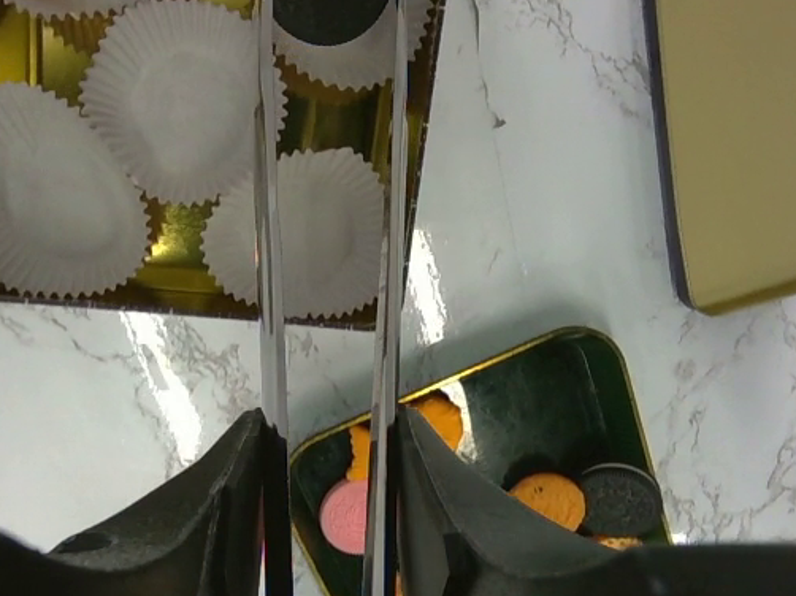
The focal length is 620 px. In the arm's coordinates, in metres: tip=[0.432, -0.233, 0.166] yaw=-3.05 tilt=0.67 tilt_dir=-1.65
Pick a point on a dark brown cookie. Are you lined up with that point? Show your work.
Dark brown cookie: pixel (332, 11)
Where the gripper would land, going straight down: (290, 317)
Gap right in the picture ≈ 0.012 m
Gap up in the picture ≈ 0.115 m
Picture right, in the arm's axes = (cos(yaw), sin(yaw)) = (cos(-3.05), sin(-3.05)) = (-0.996, -0.091)
Picture up, in the arm's axes = (-sin(yaw), cos(yaw)) = (0.091, -0.996)
Move = gap right × picture right + gap up × picture up = 0.012 × (-0.996, -0.091) + 0.115 × (0.091, -0.996) = (-0.001, -0.116) m
Target = tip + move = (0.432, -0.233) + (-0.001, -0.116) = (0.431, -0.349) m
Length of the move = √((-0.001)² + (-0.116)²) = 0.116 m
Lined up (within 0.02 m)? 0.116 ≥ 0.02, so no
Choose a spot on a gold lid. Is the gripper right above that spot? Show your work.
Gold lid: pixel (757, 140)
Where the gripper would land, going straight down: (290, 317)
Gap right in the picture ≈ 0.229 m
Gap up in the picture ≈ 0.083 m
Picture right, in the arm's axes = (cos(yaw), sin(yaw)) = (cos(-3.05), sin(-3.05)) = (-0.996, -0.091)
Picture up, in the arm's axes = (-sin(yaw), cos(yaw)) = (0.091, -0.996)
Move = gap right × picture right + gap up × picture up = 0.229 × (-0.996, -0.091) + 0.083 × (0.091, -0.996) = (-0.221, -0.104) m
Target = tip + move = (0.432, -0.233) + (-0.221, -0.104) = (0.211, -0.337) m
Length of the move = √((-0.221)² + (-0.104)²) = 0.244 m
Lined up (within 0.02 m)? 0.244 ≥ 0.02, so no
